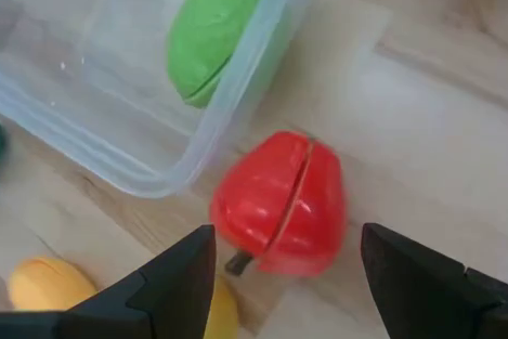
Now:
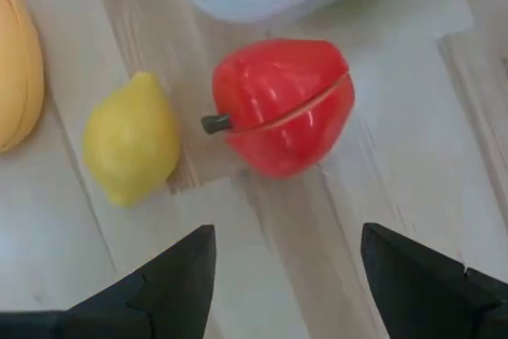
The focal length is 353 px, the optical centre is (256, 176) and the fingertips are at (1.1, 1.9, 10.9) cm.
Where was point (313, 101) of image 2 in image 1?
[297, 188]
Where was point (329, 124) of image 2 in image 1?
[327, 195]
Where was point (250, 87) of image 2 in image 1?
[238, 220]
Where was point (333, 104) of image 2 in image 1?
[318, 176]
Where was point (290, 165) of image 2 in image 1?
[322, 260]
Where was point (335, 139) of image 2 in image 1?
[343, 204]
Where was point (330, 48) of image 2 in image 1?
[286, 134]
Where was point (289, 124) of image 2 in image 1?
[291, 225]
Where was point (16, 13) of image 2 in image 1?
[59, 271]
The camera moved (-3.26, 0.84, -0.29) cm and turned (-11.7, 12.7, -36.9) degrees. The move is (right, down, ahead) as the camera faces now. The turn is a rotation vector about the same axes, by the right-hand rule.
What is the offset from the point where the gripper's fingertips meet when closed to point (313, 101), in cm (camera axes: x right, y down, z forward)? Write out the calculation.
In image 1: (297, 188)
Lens distortion: small
With the camera's turn undone = (297, 188) rotated by (11.7, -12.7, 36.9) degrees = (231, 118)
Shift in x = 231 - 313 = -82 px
Pixels from centre = 231 - 256 = -25 px
Depth = (focal length · move right - pixels from centre · move ahead) / shift = (353 · (-3.26) - (-25) · (-0.29)) / (-82) = (-1150.78 - 7.25) / (-82) = -1158.03 / (-82) = 14.1 cm
Right of the camera = (x - centre x) · depth / focal length = (313 - 256) · 14.1 / 353 = 2.3 cm
Down from the camera = (y - centre y) · depth / focal length = (101 - 176) · 14.1 / 353 = -3.0 cm
Offset = (right, down, depth) - fingertips = (2.3, -3.0, 14.1) - (1.1, 1.9, 10.9) = (1.2, -4.9, 3.2) cm
Between the fingers? no
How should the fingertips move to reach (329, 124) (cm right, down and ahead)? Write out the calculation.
In image 1: (327, 195)
Lens distortion: small
With the camera's turn undone = (327, 195) rotated by (11.7, -12.7, 36.9) degrees = (250, 142)
Shift in x = 250 - 329 = -79 px
Pixels from centre = 250 - 256 = -6 px
Depth = (focal length · move right - pixels from centre · move ahead) / shift = (353 · (-3.26) - (-6) · (-0.29)) / (-79) = (-1150.78 - 1.74) / (-79) = -1152.52 / (-79) = 14.6 cm
Right of the camera = (x - centre x) · depth / focal length = (329 - 256) · 14.6 / 353 = 3.0 cm
Down from the camera = (y - centre y) · depth / focal length = (124 - 176) · 14.6 / 353 = -2.2 cm
Offset = (right, down, depth) - fingertips = (3.0, -2.2, 14.6) - (1.1, 1.9, 10.9) = (1.9, -4.1, 3.7) cm
Between the fingers? no
